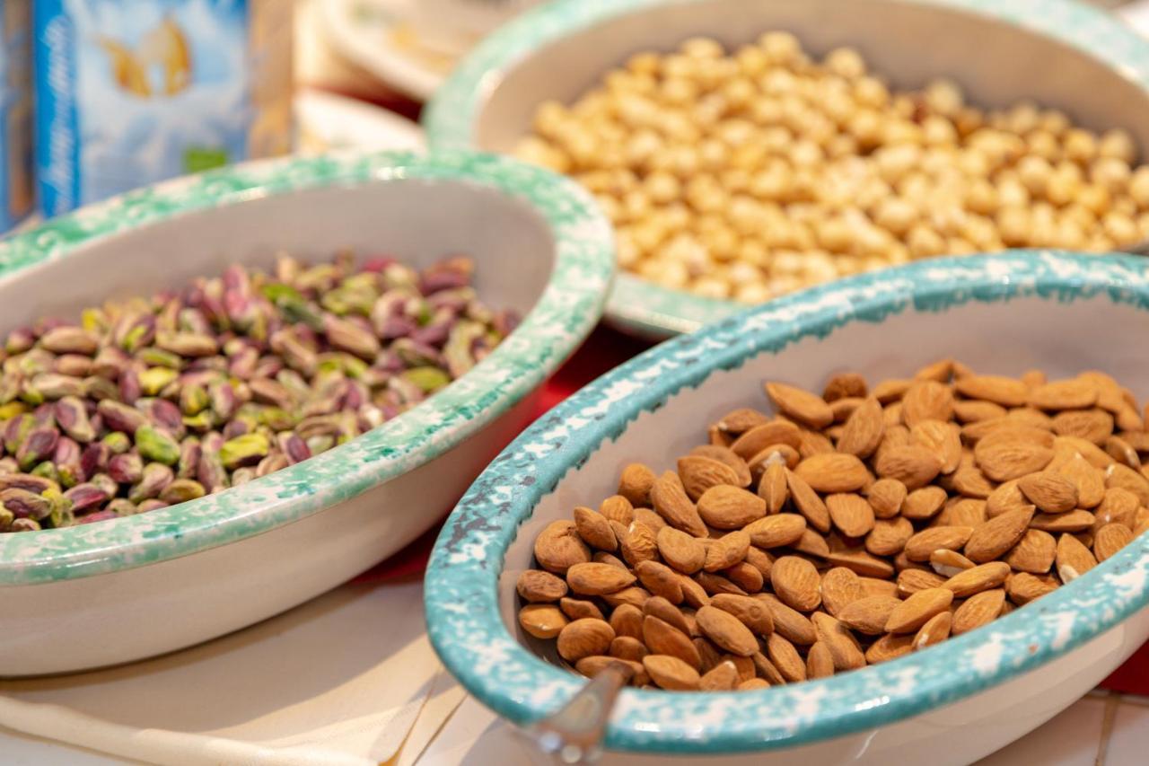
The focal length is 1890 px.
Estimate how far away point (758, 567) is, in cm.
54.7
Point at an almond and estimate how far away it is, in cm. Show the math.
Location: (1012, 454)
Edges: (973, 455), (1053, 452)
Size in pixels = sqrt((1053 - 973)**2 + (455 - 452)**2) = 80 px
True size ~ 2.4 cm
Depth = focal length * true size / size in pixels = 1890 * 2.4 / 80 = 56.7 cm
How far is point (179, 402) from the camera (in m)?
0.63
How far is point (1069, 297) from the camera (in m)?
0.63
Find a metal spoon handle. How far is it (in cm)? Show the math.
Location: (582, 719)
Edges: (552, 756), (627, 666)
Size in pixels = sqrt((627 - 552)**2 + (756 - 666)**2) = 117 px
True size ~ 2.8 cm
Depth = focal length * true size / size in pixels = 1890 * 2.8 / 117 = 45.2 cm
